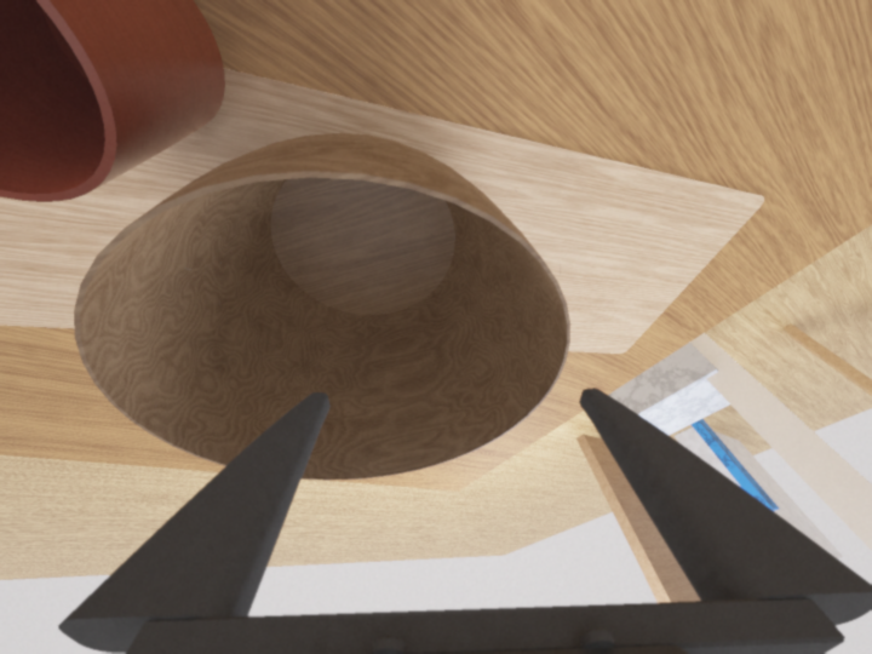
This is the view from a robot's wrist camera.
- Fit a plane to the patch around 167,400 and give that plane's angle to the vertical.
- 1 degree
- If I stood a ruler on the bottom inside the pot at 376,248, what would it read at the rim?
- 143 millimetres
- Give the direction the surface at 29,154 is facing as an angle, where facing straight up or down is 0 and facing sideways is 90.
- 90 degrees
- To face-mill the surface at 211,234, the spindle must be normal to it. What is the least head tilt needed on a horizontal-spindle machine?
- 13 degrees
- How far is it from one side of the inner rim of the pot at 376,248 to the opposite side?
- 199 millimetres
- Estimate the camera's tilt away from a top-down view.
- 44 degrees
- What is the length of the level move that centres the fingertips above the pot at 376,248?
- 48 millimetres
